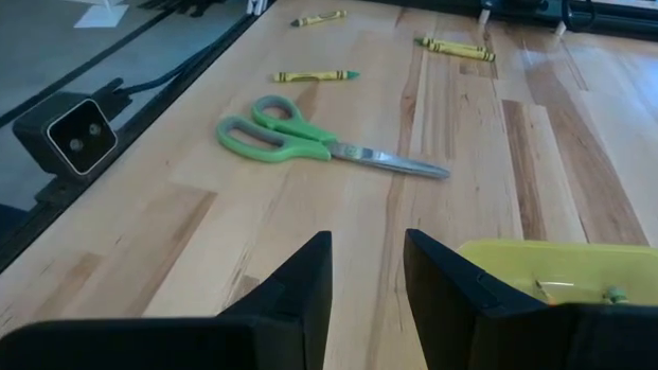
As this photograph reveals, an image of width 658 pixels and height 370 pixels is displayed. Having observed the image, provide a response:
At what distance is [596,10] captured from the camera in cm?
47.8

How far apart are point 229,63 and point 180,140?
133 mm

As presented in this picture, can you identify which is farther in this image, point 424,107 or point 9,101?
point 9,101

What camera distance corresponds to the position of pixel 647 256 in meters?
0.187

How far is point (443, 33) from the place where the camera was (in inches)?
18.05

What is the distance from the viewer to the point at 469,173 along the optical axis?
278 millimetres

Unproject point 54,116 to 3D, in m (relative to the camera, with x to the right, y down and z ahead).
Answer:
(-0.179, -0.045, 0.224)

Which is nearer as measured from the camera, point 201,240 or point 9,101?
point 201,240

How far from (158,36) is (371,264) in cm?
239.1

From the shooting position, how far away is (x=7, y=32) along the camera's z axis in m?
2.062

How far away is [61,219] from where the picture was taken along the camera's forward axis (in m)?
0.232

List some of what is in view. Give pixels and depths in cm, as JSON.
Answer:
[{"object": "scissors", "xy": [305, 142], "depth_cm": 28.4}]

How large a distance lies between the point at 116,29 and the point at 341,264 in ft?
8.494

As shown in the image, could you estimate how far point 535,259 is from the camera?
7.96 inches

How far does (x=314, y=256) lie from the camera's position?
0.277ft

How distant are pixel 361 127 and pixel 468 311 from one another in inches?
10.39

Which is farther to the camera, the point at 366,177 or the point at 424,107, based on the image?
the point at 424,107

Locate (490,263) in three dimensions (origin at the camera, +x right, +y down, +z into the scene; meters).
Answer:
(0.099, 0.048, 0.208)
